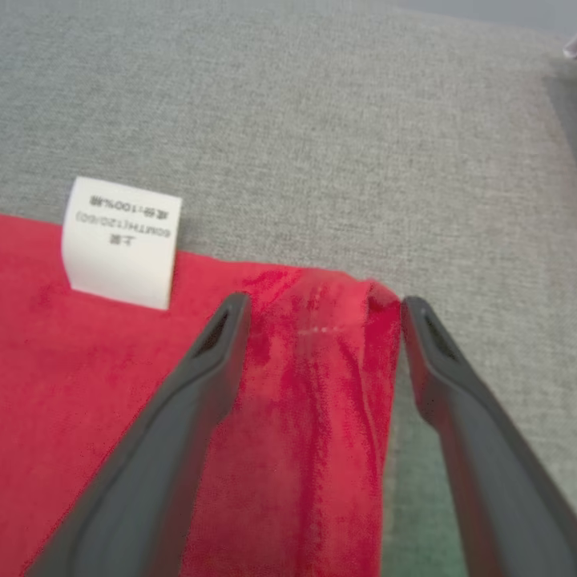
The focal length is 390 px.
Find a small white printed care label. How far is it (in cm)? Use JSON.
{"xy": [119, 229], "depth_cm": 9.7}
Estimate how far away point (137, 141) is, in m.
0.133
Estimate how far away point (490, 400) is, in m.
0.075
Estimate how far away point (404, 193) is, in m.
0.133
